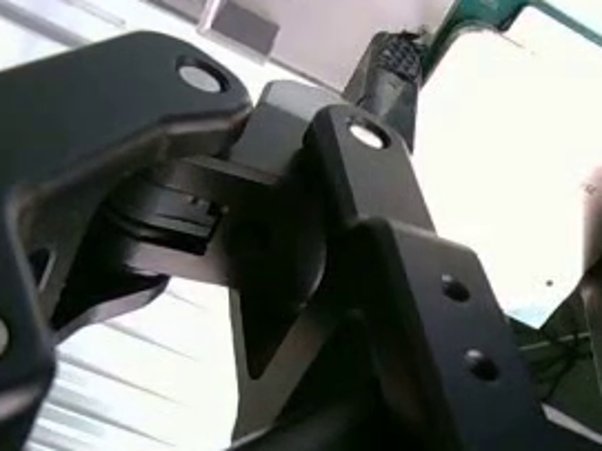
* **camera depth of the black linkage at [414, 374]:** 7.9 cm
* **nearer to lens (pixel [354, 156] / pixel [592, 147]):** pixel [354, 156]
* **distance from camera to the chip at [560, 161]:** 14.4 cm
* **pixel [472, 178] distance to camera:** 14.7 cm
* **Distance (the black linkage at [414, 374], the chip at [560, 161]):** 7.7 cm
